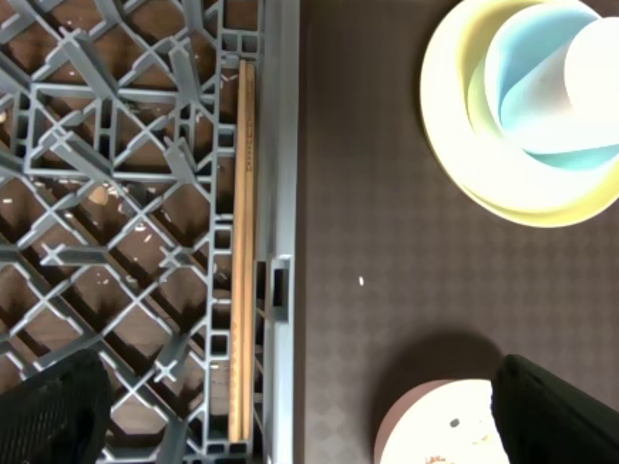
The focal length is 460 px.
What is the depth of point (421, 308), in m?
0.329
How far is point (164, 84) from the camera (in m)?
0.309
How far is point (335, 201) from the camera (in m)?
0.328
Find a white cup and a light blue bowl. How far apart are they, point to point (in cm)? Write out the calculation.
White cup: pixel (592, 100), depth ≈ 26.6 cm
Light blue bowl: pixel (542, 27), depth ≈ 31.7 cm
Difference across the image ≈ 6.3 cm
Depth difference = 31.7 - 26.6 = 5.1 cm
Straight-line distance = √(difference across the image² + depth difference²) = √(6.3² + 5.1²) = 8.1 cm
